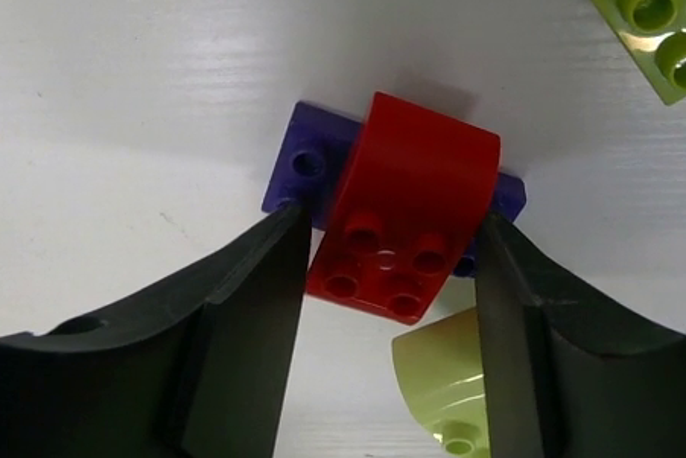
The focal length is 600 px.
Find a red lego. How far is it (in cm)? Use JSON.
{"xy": [417, 183], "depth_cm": 13.2}
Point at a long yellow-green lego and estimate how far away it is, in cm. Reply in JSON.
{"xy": [437, 362], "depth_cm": 15.9}
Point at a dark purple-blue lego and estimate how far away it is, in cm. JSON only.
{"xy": [320, 137], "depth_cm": 14.5}
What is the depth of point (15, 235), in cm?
18.1
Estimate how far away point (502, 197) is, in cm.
15.3
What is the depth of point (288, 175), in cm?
14.7
